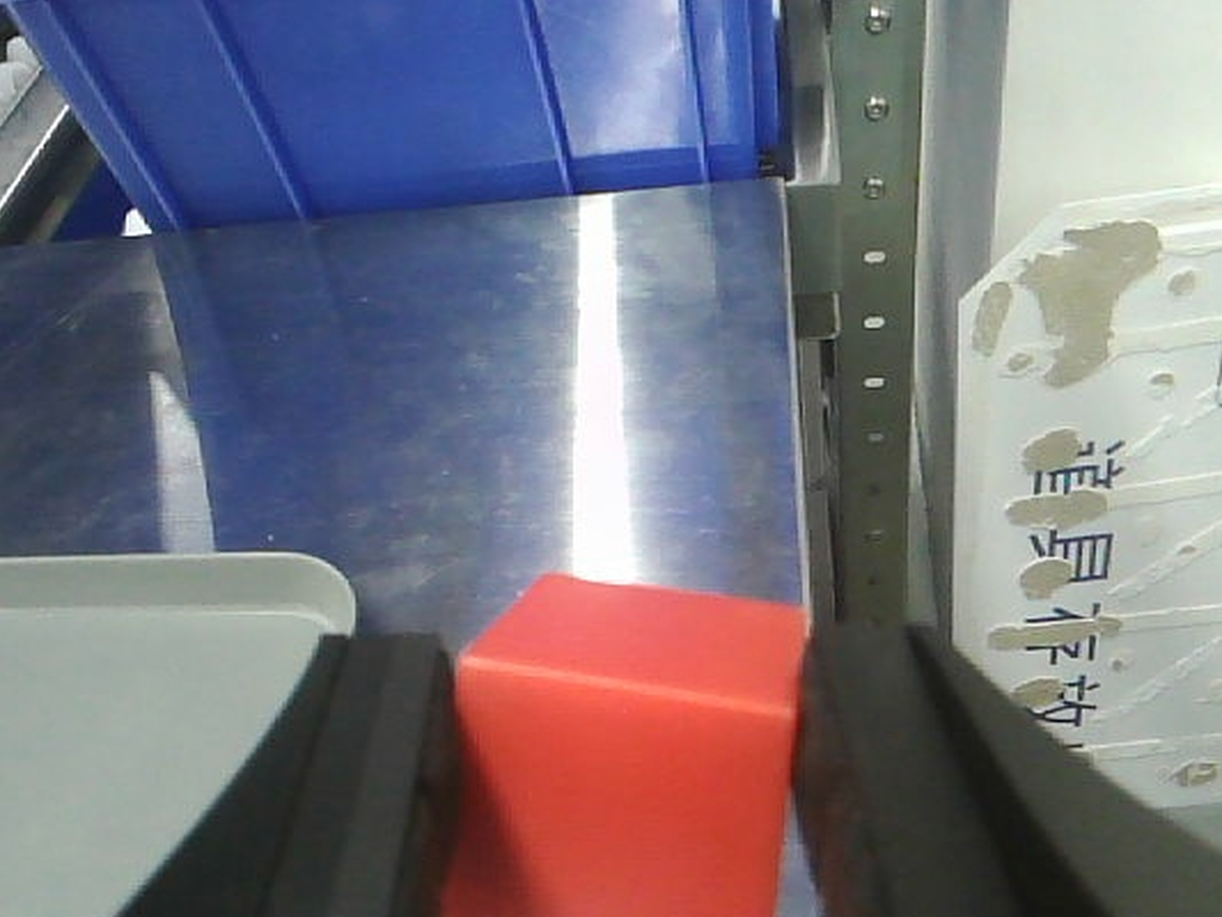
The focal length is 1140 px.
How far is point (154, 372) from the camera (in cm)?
46.9
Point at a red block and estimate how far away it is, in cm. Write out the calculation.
Location: (627, 711)
Opposite edges: (465, 773), (785, 805)
Size in the image = sqrt((785 - 465)^2 + (805 - 773)^2) = 322 px
Actual size: about 3.0 cm
Distance from the camera = focal length * actual size / size in the image = 1140 * 3.0 / 322 = 10.6 cm
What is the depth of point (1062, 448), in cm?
82.4
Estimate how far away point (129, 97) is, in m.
0.522
